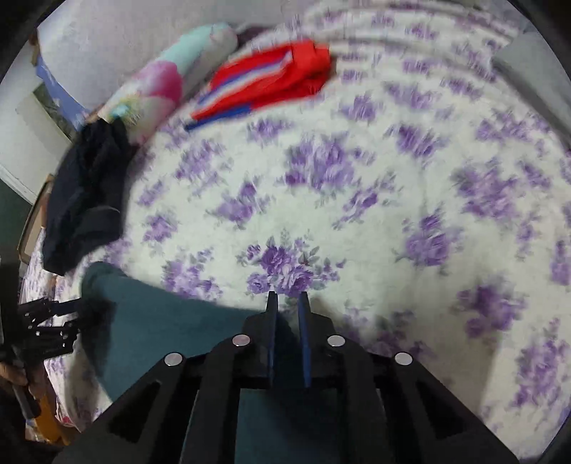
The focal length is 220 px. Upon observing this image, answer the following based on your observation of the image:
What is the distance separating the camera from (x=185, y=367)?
2.43 inches

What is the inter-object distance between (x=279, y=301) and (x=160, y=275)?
13.1 centimetres

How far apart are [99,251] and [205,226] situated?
0.692 ft

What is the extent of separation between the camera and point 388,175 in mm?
156

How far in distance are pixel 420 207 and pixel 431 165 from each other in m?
0.046

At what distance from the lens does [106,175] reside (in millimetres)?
235

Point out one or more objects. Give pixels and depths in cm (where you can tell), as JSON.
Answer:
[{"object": "pillow", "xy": [160, 82], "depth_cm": 28.5}, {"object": "teal pants", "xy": [171, 328]}]

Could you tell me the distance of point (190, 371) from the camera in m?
0.063

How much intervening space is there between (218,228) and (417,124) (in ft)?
0.717

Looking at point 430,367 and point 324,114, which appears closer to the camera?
point 430,367

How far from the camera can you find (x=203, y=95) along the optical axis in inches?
14.06

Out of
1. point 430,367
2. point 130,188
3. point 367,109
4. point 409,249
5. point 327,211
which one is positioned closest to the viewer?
point 430,367

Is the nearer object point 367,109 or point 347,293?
point 347,293

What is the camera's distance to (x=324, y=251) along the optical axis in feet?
0.479

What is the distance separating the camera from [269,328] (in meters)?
0.089

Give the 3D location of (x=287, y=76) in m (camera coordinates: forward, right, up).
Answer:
(0.245, 0.001, 0.233)

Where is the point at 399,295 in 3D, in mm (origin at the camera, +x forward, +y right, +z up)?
(120, 70, -32)

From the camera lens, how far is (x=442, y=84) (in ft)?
0.590
